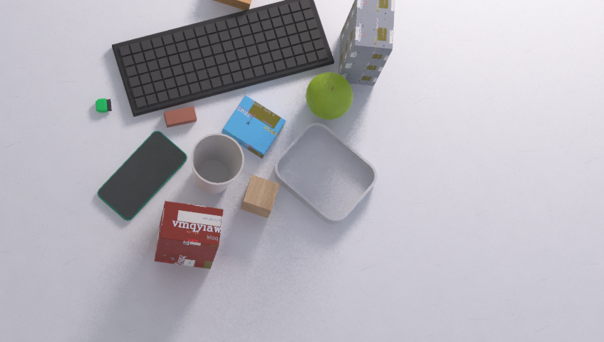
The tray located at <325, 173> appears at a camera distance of 3.37 metres.
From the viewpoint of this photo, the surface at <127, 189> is 3.31 metres away.
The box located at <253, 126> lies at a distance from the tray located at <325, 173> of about 0.14 metres.
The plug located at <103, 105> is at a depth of 3.34 metres.
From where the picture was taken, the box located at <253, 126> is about 3.35 metres away.
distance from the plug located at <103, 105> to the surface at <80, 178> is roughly 0.13 metres
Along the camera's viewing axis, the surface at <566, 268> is 3.38 metres out.
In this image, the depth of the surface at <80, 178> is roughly 3.31 metres.
